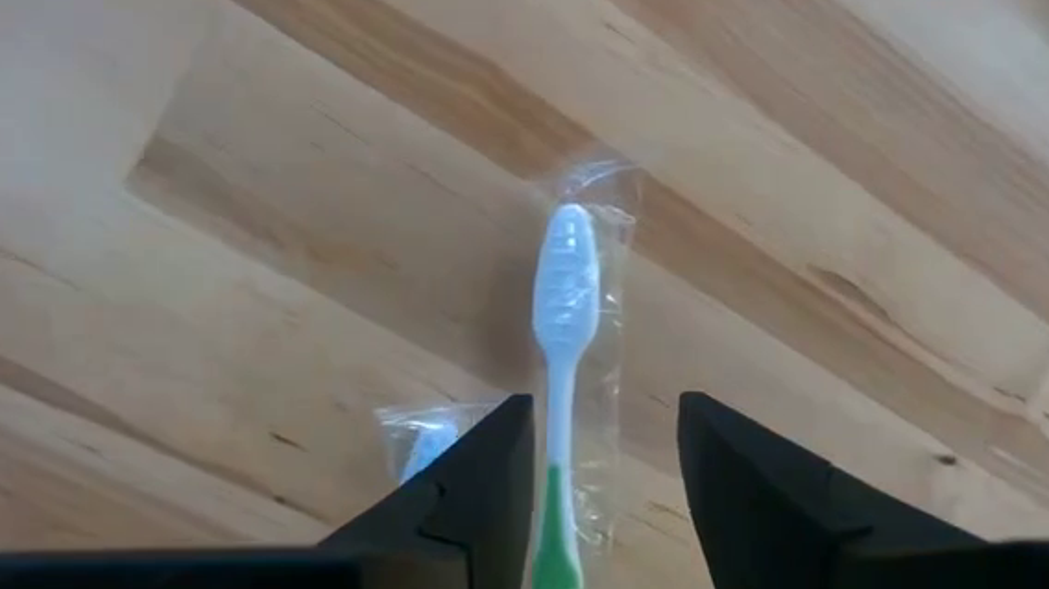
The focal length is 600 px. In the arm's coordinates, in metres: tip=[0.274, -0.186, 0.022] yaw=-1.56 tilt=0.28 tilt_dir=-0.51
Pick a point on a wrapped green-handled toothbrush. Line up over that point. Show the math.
Wrapped green-handled toothbrush: at (562, 349)
Going straight down, the gripper lands at: (587, 378)
Offset right in the picture ≈ -0.008 m
Offset up in the picture ≈ 0.010 m
Picture right, in the arm's axes = (cos(yaw), sin(yaw)) = (cos(-1.56), sin(-1.56)) = (0.011, -1.000)
Picture up, in the arm's axes = (-sin(yaw), cos(yaw)) = (1.000, 0.011)
Move = offset right · picture right + offset up · picture up = -0.008 · (0.011, -1.000) + 0.010 · (1.000, 0.011) = (0.010, 0.008) m
Target = tip + move = (0.274, -0.186) + (0.010, 0.008) = (0.284, -0.178) m
Length of the move = √(0.010² + 0.008²) = 0.013 m
Already lined up (within 0.02 m)? 0.013 < 0.02, so yes
